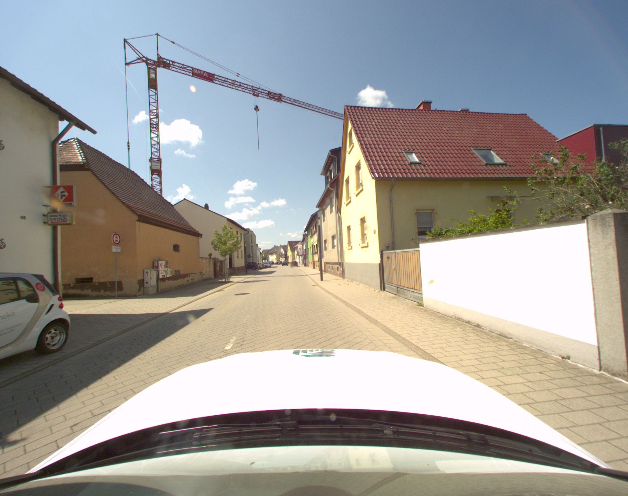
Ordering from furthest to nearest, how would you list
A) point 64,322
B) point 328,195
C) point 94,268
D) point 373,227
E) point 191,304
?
1. point 328,195
2. point 94,268
3. point 373,227
4. point 191,304
5. point 64,322

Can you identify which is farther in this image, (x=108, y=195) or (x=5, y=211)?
(x=108, y=195)

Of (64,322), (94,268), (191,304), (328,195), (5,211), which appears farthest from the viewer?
(328,195)

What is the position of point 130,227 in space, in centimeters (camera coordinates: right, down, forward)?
(-965, -105, 1363)

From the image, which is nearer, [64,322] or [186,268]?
[64,322]

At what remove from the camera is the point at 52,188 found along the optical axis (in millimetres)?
8578

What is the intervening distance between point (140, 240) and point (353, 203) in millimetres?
12030

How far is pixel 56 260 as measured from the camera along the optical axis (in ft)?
28.9

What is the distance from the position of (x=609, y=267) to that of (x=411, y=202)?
9.13 m

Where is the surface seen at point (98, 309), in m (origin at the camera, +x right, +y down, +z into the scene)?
(-8.18, 2.30, 9.77)

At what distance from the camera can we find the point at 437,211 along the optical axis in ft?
39.2

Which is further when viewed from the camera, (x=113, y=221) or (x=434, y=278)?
(x=113, y=221)

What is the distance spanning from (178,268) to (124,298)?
5.99m

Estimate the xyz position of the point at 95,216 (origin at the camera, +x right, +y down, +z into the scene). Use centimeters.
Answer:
(-1141, -161, 1351)

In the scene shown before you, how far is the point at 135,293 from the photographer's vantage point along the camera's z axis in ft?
44.3

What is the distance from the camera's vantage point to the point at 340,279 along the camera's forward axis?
18.2 meters

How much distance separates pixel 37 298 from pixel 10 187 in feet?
17.9

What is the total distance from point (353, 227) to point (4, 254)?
45.5 feet

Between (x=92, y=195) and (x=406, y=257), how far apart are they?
15.7m

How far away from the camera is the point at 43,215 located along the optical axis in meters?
8.50

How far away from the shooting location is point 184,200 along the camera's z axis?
3324cm

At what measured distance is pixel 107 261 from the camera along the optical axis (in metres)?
13.4

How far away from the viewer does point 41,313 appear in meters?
4.73
